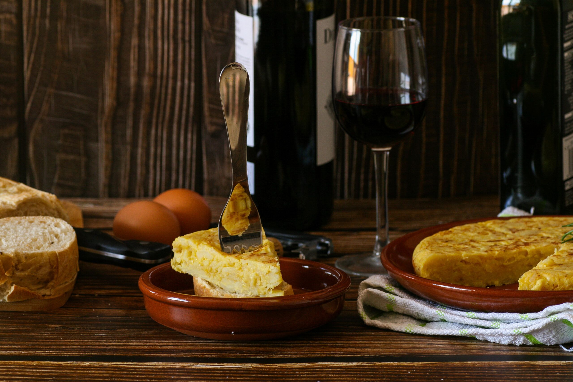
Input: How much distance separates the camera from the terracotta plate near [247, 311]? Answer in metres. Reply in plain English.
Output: The z-distance from the camera to the terracotta plate near [247, 311] is 0.62 m.
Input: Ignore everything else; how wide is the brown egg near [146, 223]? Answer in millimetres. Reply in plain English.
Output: The width of the brown egg near [146, 223] is 35 mm.
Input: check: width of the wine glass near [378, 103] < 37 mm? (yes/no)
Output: No.
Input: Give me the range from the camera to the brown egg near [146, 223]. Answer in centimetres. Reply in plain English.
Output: In camera coordinates, the brown egg near [146, 223] has a depth of 85 cm.
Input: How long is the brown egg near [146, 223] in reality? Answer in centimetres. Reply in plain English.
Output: From one end to the other, the brown egg near [146, 223] is roughly 6 cm.
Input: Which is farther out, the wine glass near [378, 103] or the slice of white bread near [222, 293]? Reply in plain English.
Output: Of the wine glass near [378, 103] and the slice of white bread near [222, 293], the one sitting further away is the wine glass.
